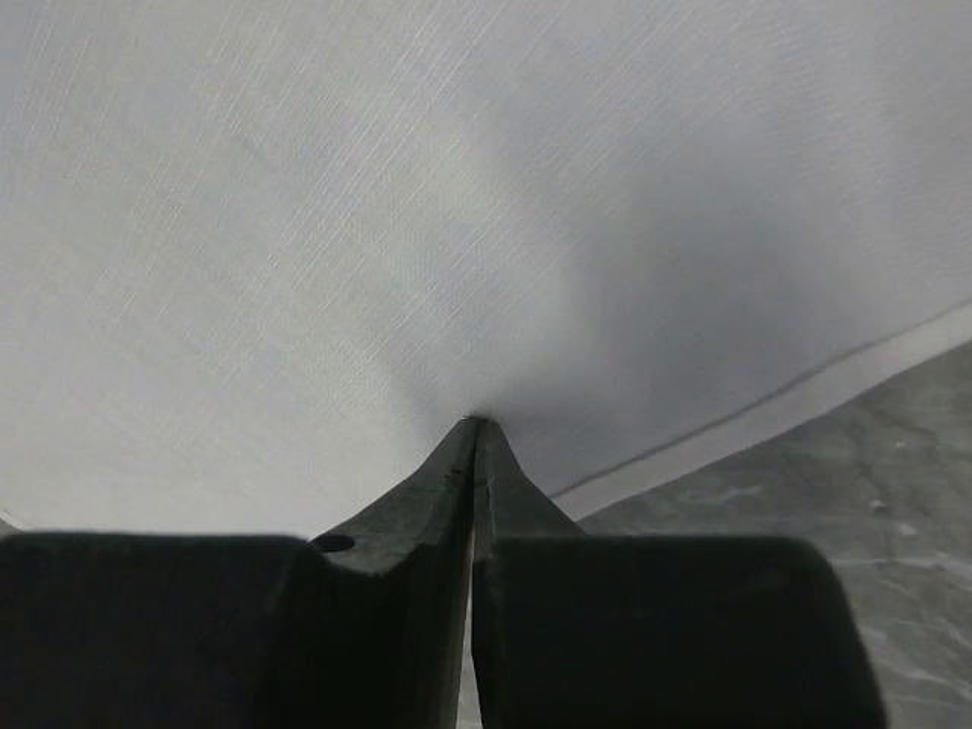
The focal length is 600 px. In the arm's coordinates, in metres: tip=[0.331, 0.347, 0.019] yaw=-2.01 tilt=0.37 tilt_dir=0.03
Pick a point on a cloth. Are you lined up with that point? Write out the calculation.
Cloth: pixel (312, 231)
Spot straight below the gripper: (478, 429)
Offset right in the image ≈ -0.036 m
Offset up in the image ≈ 0.051 m
Image right, in the arm's axes = (cos(yaw), sin(yaw)) = (cos(-2.01), sin(-2.01)) = (-0.425, -0.905)
Image up, in the arm's axes = (-sin(yaw), cos(yaw)) = (0.905, -0.425)
Move = offset right * image right + offset up * image up = -0.036 * (-0.425, -0.905) + 0.051 * (0.905, -0.425) = (0.061, 0.011) m
Target = tip + move = (0.331, 0.347) + (0.061, 0.011) = (0.392, 0.358) m
Distance to move = sqrt(0.061^2 + 0.011^2) = 0.062 m
Lined up (within 0.02 m)? 0.062 >= 0.02, so no
